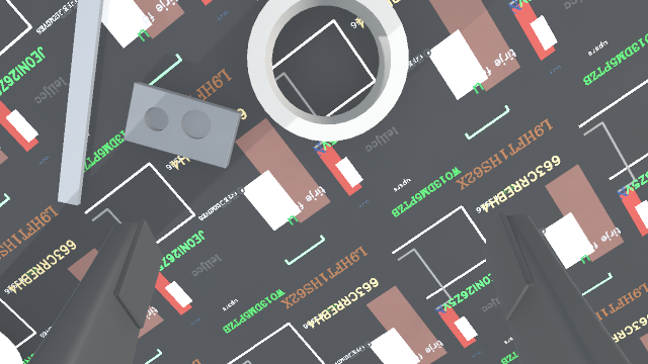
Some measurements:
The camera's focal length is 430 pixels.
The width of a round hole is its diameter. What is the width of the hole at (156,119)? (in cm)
~1.7 centimetres
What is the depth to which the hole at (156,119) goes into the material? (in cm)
~0.8 centimetres
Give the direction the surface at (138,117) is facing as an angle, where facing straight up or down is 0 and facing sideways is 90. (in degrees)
~0°
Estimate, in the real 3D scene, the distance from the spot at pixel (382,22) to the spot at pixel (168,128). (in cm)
~16.1 centimetres
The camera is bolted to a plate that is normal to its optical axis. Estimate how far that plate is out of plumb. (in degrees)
~75°
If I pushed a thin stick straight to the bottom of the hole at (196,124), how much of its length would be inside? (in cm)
~0.5 centimetres
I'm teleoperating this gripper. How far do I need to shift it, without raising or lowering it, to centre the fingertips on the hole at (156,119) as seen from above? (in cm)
~11.0 centimetres
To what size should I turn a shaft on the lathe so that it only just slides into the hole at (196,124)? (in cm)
~2.1 centimetres
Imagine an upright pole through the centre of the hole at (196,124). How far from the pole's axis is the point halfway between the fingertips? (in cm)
~8.3 centimetres
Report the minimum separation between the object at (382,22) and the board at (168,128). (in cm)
~2.1 centimetres
